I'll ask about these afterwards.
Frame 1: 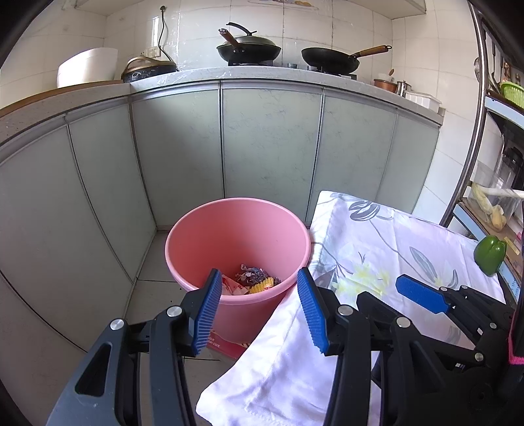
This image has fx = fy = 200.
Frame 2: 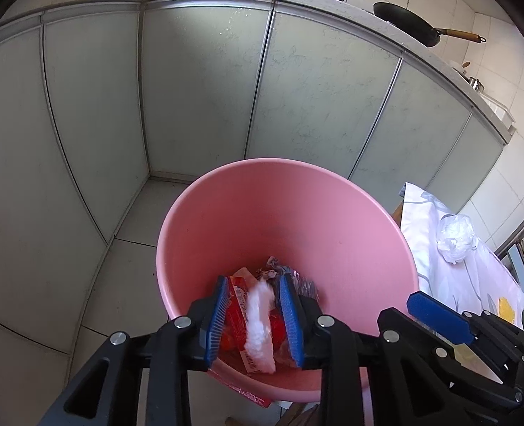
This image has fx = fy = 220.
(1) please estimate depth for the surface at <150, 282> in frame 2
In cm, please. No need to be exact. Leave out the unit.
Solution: 56
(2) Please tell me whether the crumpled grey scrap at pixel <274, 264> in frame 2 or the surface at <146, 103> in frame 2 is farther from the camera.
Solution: surface at <146, 103> in frame 2
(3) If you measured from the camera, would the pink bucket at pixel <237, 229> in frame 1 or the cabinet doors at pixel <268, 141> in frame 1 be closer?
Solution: pink bucket
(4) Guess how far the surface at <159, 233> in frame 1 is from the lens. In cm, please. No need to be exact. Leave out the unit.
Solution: 97
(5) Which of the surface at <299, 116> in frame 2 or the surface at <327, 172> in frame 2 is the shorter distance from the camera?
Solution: surface at <327, 172> in frame 2
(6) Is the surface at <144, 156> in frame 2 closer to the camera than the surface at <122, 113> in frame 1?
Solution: nope
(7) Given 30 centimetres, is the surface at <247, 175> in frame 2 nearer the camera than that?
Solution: yep
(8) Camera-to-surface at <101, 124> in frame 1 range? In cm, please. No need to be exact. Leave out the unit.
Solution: 43
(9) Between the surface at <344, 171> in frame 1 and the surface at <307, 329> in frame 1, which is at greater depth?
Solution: surface at <344, 171> in frame 1
